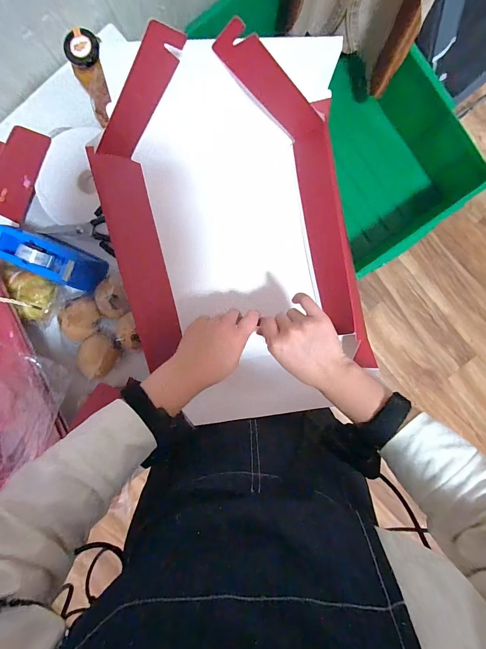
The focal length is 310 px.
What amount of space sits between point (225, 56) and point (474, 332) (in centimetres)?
127.9

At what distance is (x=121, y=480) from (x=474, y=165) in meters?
0.81

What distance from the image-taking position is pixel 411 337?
1221mm

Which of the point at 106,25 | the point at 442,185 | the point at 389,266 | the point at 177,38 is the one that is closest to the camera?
the point at 177,38

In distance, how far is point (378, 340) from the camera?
1231 millimetres

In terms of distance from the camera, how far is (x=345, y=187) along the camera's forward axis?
2.545 ft

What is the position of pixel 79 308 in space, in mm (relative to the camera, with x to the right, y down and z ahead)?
(-250, -25, 480)

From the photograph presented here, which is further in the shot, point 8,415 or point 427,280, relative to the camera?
point 427,280

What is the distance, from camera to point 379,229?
0.76 metres

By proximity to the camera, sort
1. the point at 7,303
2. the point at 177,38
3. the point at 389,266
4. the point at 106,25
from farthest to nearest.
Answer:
the point at 389,266 → the point at 106,25 → the point at 7,303 → the point at 177,38

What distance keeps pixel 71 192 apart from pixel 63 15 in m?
0.25

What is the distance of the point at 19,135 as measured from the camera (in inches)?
20.19

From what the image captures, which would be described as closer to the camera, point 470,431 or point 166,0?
point 166,0

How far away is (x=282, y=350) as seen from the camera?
0.35m

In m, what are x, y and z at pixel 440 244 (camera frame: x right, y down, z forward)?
(0.743, -0.300, 1.175)

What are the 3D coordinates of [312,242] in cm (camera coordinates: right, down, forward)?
(10.8, -12.8, 48.8)

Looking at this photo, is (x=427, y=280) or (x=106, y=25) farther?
(x=427, y=280)

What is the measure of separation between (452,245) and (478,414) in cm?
66.8

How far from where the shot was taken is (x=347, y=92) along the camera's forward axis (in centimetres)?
72.7

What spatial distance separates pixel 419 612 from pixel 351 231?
2.395ft

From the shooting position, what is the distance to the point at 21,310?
1.588 ft

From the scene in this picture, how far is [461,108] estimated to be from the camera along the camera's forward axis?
105.9 centimetres

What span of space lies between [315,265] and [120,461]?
0.38 metres
